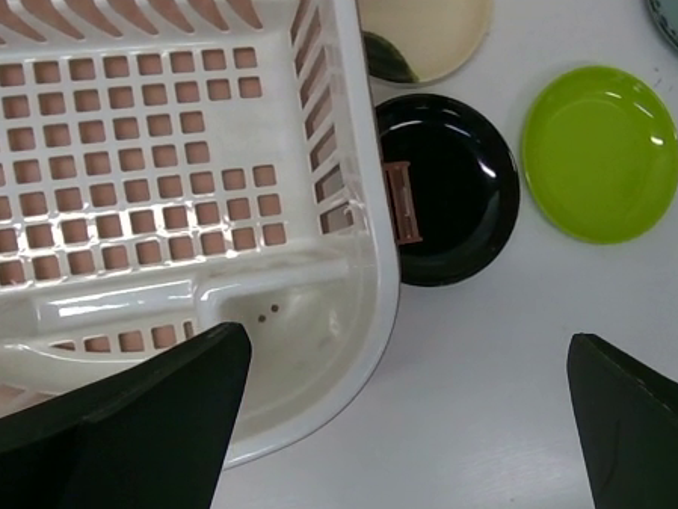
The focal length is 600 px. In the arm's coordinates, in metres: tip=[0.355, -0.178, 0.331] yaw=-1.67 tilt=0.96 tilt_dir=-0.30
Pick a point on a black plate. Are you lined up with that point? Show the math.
Black plate: at (464, 175)
Going straight down, the gripper lands at: (322, 317)
Error right in the image: about 0.119 m
Error up in the image: about 0.110 m
Image right, in the arm's axes = (cos(yaw), sin(yaw)) = (cos(-1.67), sin(-1.67)) = (-0.099, -0.995)
Image up, in the arm's axes = (-sin(yaw), cos(yaw)) = (0.995, -0.099)
Move = error right * image right + error up * image up = 0.119 * (-0.099, -0.995) + 0.110 * (0.995, -0.099) = (0.098, -0.129) m
New position = tip + move = (0.355, -0.178) + (0.098, -0.129) = (0.453, -0.307) m
Distance to move = sqrt(0.098^2 + (-0.129)^2) = 0.162 m
Lined up (within 0.02 m)? 0.162 >= 0.02, so no
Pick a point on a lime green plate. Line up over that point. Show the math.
Lime green plate: at (601, 145)
Going straight down, the gripper lands at: (322, 317)
Error right in the image: about 0.246 m
Error up in the image: about 0.145 m
Image right, in the arm's axes = (cos(yaw), sin(yaw)) = (cos(-1.67), sin(-1.67)) = (-0.099, -0.995)
Image up, in the arm's axes = (-sin(yaw), cos(yaw)) = (0.995, -0.099)
Move = error right * image right + error up * image up = 0.246 * (-0.099, -0.995) + 0.145 * (0.995, -0.099) = (0.120, -0.259) m
New position = tip + move = (0.355, -0.178) + (0.120, -0.259) = (0.475, -0.437) m
Distance to move = sqrt(0.120^2 + (-0.259)^2) = 0.285 m
Lined up already (within 0.02 m)? 0.285 >= 0.02, so no
